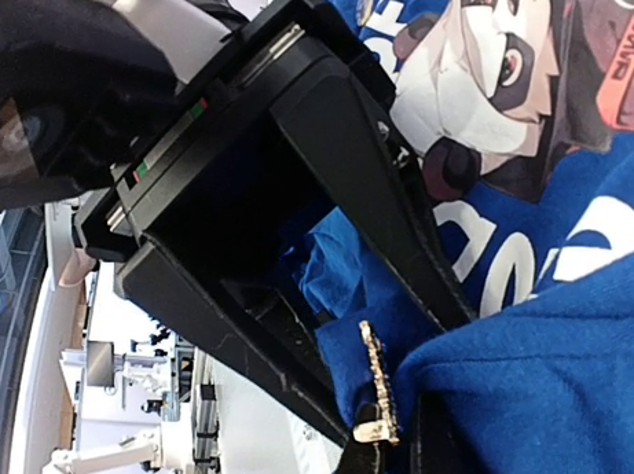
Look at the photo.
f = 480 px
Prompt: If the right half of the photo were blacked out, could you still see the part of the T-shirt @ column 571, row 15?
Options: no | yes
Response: no

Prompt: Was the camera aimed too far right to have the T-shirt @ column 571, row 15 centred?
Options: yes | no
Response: no

